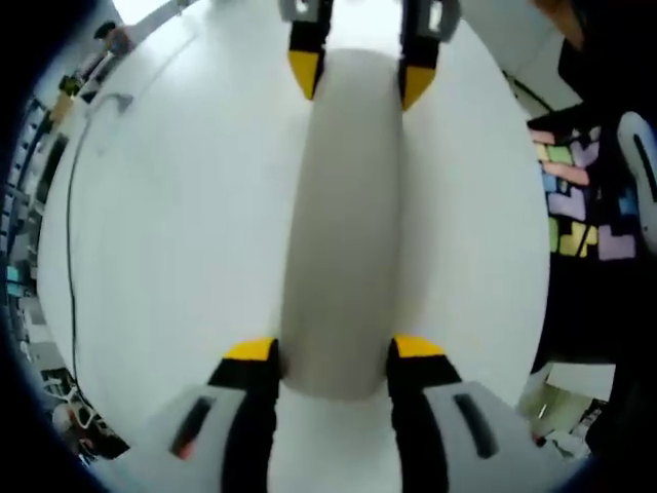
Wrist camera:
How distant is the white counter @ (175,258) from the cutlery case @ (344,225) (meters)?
0.132m.

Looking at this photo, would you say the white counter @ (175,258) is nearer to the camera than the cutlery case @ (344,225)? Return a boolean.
False

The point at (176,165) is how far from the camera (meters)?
0.142m.

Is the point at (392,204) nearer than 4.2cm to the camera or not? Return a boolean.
False

